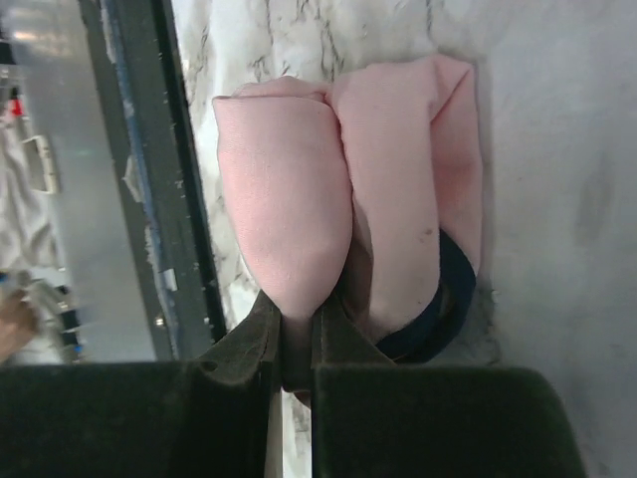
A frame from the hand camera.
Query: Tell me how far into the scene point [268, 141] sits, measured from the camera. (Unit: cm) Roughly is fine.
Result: About 11 cm.
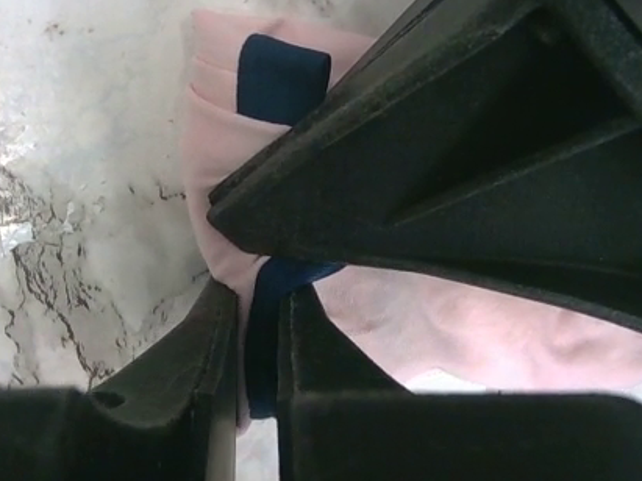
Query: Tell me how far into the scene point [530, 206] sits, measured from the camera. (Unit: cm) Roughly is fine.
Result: About 10 cm.
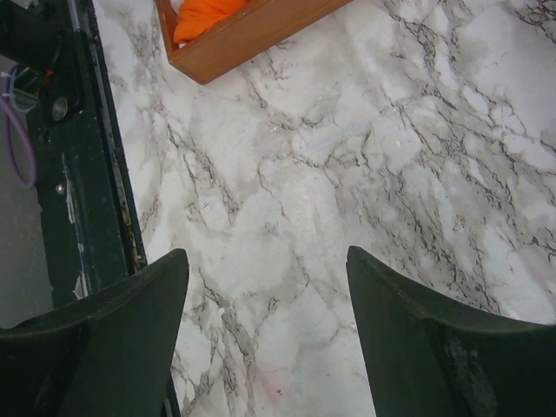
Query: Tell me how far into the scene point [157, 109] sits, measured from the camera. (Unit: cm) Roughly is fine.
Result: About 36 cm.
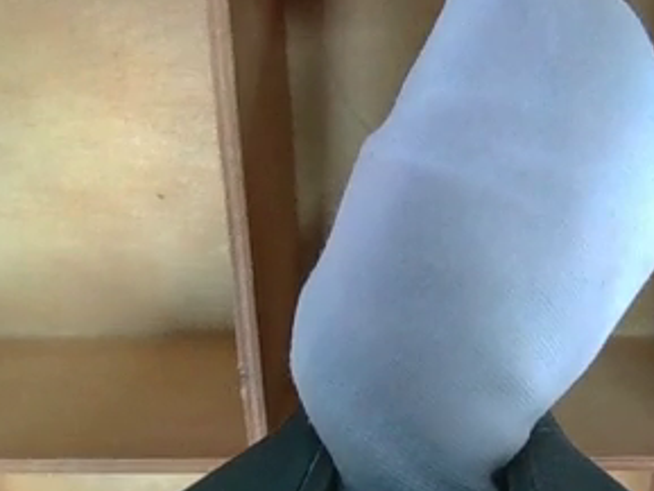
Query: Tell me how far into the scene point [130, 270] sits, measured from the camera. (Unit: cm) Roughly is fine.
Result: About 20 cm.
